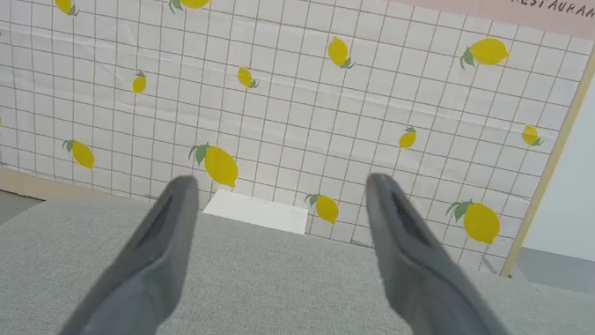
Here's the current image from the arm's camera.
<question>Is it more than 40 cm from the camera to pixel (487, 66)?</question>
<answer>yes</answer>
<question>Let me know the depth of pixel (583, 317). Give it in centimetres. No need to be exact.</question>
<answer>approx. 43 cm</answer>
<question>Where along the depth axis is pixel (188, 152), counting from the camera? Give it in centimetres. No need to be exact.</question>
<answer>approx. 100 cm</answer>
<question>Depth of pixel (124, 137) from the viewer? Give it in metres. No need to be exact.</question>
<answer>approx. 1.00 m</answer>
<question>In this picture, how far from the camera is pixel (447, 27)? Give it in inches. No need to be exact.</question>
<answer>approx. 34 in</answer>
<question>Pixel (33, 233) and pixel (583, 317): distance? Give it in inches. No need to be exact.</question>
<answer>approx. 21 in</answer>
